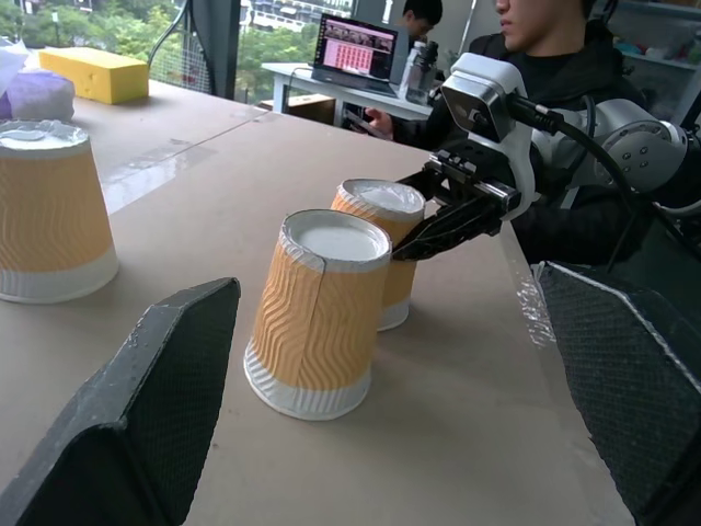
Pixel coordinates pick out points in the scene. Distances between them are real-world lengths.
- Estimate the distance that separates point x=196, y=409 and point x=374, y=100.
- 55in.
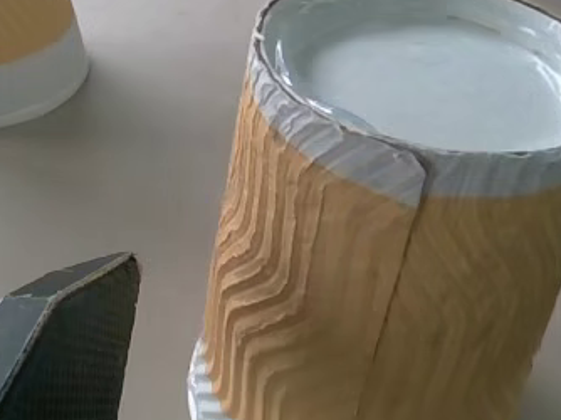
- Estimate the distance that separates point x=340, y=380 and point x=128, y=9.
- 9in.
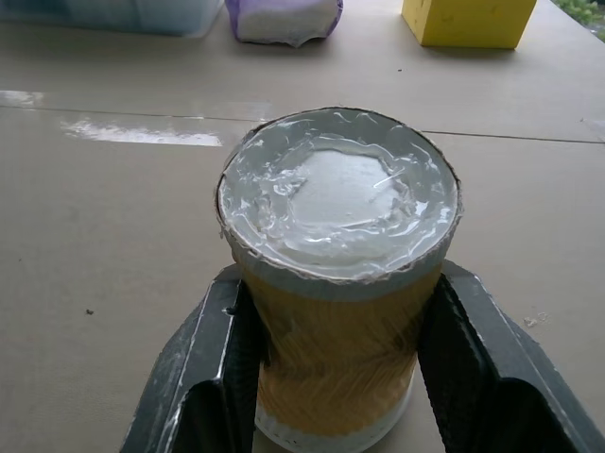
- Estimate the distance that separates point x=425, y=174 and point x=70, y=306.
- 6in.
